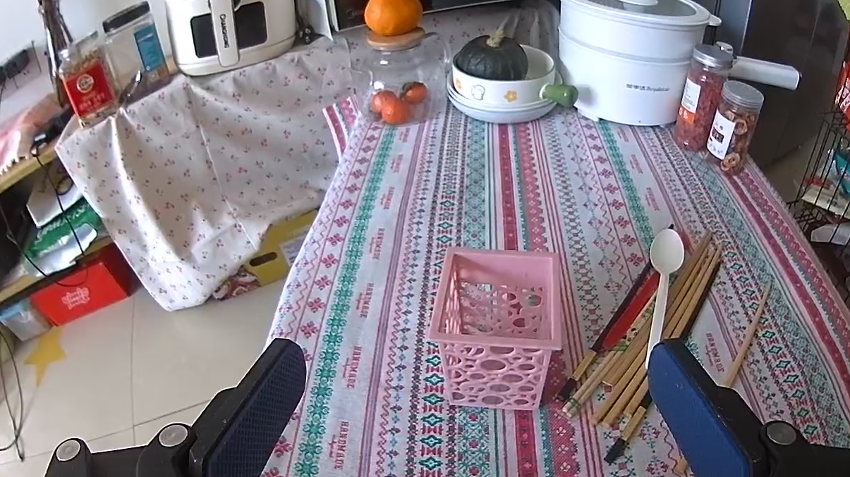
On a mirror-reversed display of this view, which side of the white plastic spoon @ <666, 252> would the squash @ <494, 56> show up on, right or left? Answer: Right
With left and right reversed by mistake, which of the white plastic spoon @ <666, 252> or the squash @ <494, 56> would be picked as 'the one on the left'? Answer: The white plastic spoon
